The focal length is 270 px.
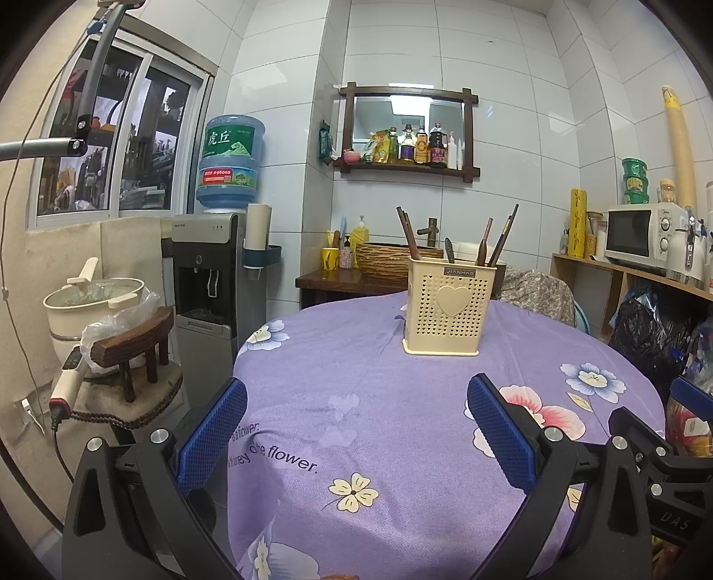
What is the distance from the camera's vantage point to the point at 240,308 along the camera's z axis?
3.219ft

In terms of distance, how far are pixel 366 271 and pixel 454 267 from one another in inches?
29.00

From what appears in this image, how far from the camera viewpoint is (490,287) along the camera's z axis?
0.41 meters

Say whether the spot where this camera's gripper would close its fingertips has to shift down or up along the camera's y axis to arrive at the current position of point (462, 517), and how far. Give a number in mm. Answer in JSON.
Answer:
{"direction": "down", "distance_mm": 131}

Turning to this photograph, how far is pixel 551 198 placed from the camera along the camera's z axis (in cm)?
119.2

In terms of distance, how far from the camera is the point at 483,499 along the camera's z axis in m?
0.16

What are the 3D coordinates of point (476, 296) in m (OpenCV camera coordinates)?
(0.191, -0.005, 0.410)

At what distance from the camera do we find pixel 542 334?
537mm

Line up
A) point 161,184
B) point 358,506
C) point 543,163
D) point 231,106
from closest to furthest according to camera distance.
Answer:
1. point 358,506
2. point 161,184
3. point 231,106
4. point 543,163

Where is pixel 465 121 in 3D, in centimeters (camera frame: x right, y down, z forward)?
(58.3, -96.3, 116.9)

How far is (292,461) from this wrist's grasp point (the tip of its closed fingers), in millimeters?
144

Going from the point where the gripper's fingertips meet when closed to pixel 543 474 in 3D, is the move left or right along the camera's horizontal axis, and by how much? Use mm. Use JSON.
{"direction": "right", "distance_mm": 47}

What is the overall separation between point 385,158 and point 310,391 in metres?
1.26

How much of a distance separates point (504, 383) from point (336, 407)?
0.24m

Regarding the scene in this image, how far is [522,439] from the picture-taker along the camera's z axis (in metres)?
0.06

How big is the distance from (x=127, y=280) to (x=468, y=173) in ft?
4.81

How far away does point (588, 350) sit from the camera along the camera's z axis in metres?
0.43

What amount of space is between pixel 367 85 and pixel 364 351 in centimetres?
154.2

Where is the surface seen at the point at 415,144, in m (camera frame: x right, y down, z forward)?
(0.293, -0.788, 1.215)

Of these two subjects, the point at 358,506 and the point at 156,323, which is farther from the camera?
the point at 156,323

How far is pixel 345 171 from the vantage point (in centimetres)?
137.0

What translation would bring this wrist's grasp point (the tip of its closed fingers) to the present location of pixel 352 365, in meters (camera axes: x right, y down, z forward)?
(-0.008, 0.061, 0.264)

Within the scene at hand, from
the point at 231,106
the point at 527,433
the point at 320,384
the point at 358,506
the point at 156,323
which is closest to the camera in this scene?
the point at 527,433

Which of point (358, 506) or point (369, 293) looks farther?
point (369, 293)

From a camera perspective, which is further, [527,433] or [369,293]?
[369,293]

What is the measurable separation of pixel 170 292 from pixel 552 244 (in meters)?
1.93

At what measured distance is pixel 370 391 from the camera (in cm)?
33.1
